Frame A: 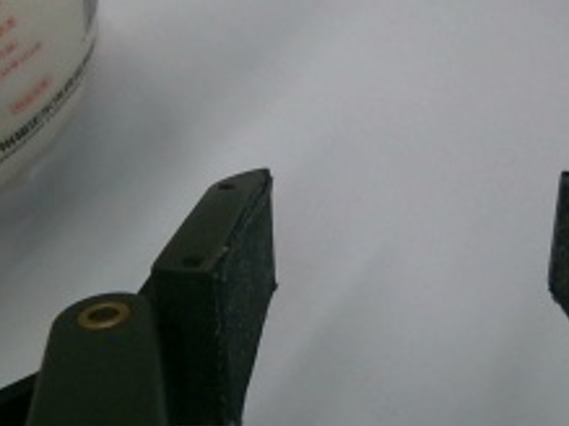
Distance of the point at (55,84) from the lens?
approx. 16.6 cm

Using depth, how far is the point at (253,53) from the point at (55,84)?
approx. 7.8 cm

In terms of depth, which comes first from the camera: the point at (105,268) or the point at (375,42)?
the point at (105,268)

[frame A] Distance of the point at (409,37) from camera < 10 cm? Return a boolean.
false

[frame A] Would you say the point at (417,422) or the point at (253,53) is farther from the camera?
the point at (253,53)

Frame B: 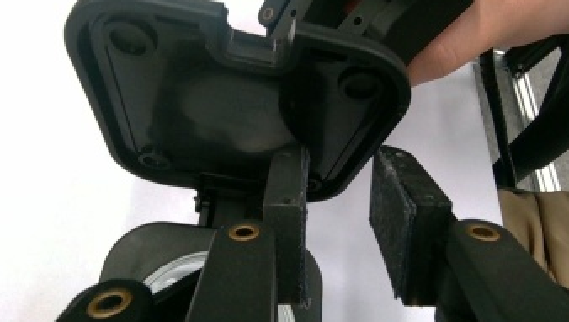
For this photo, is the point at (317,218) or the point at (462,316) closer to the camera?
the point at (462,316)

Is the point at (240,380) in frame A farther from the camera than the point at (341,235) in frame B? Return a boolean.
false

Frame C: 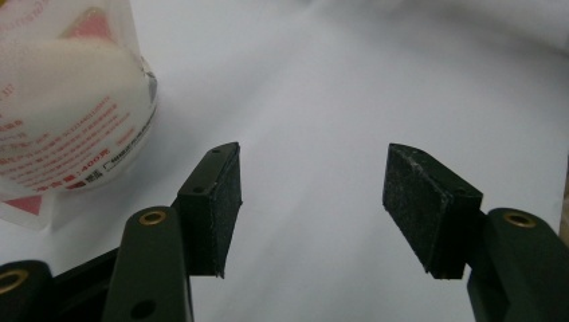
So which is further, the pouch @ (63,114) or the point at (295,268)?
the point at (295,268)

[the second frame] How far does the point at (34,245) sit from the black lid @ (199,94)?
approx. 17.0 cm

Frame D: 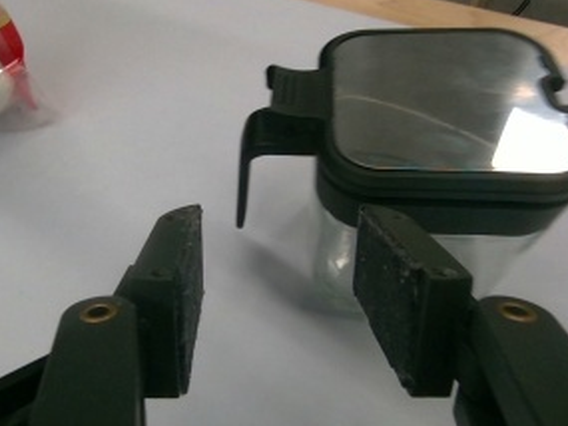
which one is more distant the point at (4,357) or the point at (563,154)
the point at (4,357)

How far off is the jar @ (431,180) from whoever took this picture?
approx. 11.6 cm

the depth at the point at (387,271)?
approx. 8.6 cm

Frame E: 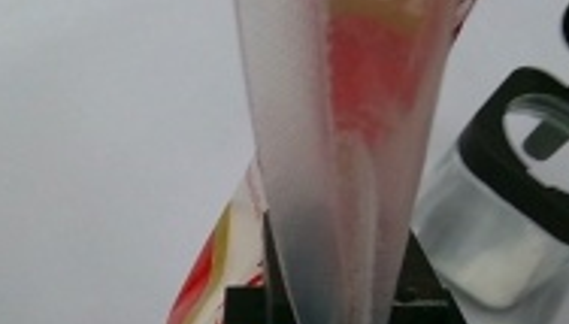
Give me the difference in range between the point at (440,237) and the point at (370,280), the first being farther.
approx. 23.0 cm

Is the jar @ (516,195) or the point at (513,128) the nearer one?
the jar @ (516,195)

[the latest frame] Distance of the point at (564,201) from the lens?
approx. 26.6 cm

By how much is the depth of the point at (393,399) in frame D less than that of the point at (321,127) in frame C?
6.3 cm

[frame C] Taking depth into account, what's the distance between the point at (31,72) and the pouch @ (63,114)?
approx. 1.8 cm

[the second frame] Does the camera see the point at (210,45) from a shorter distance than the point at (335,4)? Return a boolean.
true

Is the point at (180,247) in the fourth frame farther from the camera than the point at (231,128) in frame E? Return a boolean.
false

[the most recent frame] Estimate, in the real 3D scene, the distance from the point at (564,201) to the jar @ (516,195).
approx. 1.8 cm

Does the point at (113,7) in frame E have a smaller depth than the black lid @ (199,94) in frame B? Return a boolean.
false

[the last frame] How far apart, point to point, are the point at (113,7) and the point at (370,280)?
approx. 32.9 cm

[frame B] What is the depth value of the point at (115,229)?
approx. 20.2 cm

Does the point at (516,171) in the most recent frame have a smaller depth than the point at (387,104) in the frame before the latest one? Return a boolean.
false

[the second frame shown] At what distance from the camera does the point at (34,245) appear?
approx. 19.2 cm

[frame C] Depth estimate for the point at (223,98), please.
approx. 22.7 cm

